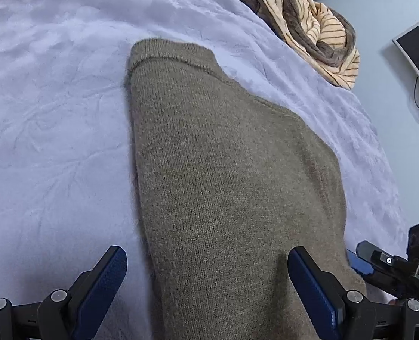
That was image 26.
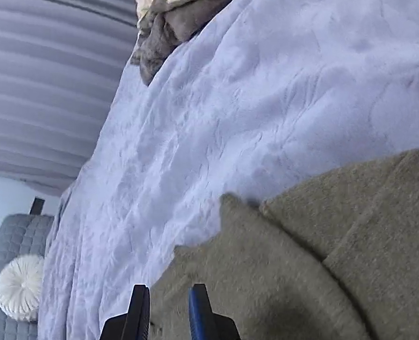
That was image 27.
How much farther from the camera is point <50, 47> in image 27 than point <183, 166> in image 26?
123.9 centimeters
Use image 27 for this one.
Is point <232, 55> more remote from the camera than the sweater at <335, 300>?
Yes
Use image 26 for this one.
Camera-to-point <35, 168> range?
10.7 centimeters
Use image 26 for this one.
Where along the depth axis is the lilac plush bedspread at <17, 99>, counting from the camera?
10.9 centimeters
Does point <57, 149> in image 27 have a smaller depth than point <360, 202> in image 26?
No
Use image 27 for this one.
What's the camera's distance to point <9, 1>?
109.1 centimeters
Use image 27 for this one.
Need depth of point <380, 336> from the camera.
8.7 centimeters
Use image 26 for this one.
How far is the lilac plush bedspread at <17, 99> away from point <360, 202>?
43.1 centimeters
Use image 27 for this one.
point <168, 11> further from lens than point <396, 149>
Yes
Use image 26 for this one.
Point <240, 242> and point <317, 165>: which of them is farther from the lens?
Point <317, 165>
